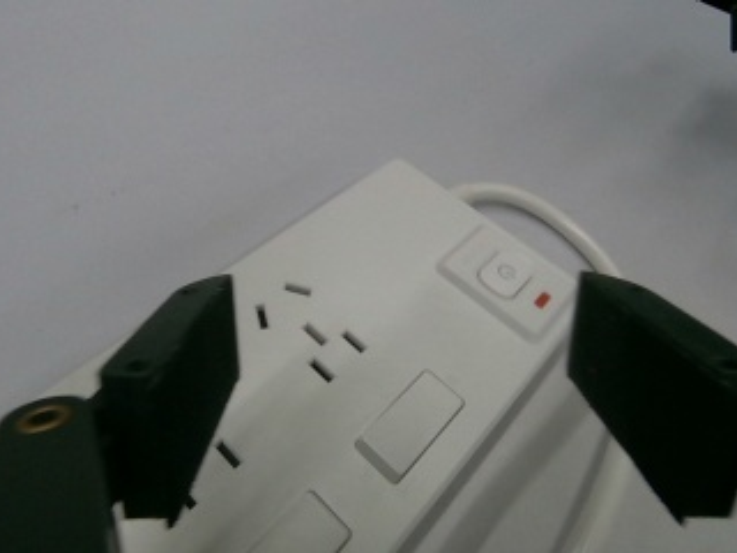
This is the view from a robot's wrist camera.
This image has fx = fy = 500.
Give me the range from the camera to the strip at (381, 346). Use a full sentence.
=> Along the camera's viewing axis, the strip at (381, 346) is 14.0 centimetres out.
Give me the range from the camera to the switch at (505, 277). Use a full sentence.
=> Along the camera's viewing axis, the switch at (505, 277) is 15.8 centimetres out.
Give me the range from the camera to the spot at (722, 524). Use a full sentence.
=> Along the camera's viewing axis, the spot at (722, 524) is 14.3 centimetres out.
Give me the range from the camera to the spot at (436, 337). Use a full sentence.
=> Along the camera's viewing axis, the spot at (436, 337) is 14.4 centimetres out.
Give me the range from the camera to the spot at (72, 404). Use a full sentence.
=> Along the camera's viewing axis, the spot at (72, 404) is 6.3 centimetres out.
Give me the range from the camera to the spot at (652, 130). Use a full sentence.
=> Along the camera's viewing axis, the spot at (652, 130) is 26.5 centimetres out.
